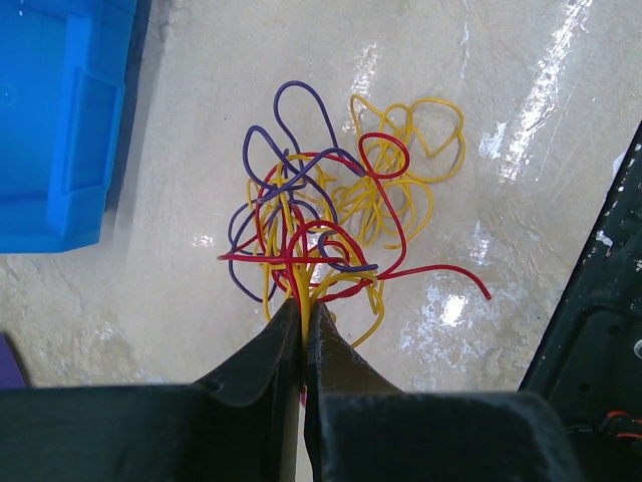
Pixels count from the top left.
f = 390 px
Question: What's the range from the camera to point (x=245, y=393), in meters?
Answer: Its depth is about 0.069 meters.

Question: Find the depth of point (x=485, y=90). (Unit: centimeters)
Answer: Depth: 22.4 centimeters.

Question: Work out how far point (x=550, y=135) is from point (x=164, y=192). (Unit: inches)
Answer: Roughly 10.0 inches in a straight line.

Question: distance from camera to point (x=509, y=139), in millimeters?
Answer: It's 227 millimeters away.

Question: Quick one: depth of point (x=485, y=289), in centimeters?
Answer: Point (x=485, y=289) sits about 24.6 centimeters away.

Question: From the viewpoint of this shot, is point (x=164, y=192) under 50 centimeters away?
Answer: yes

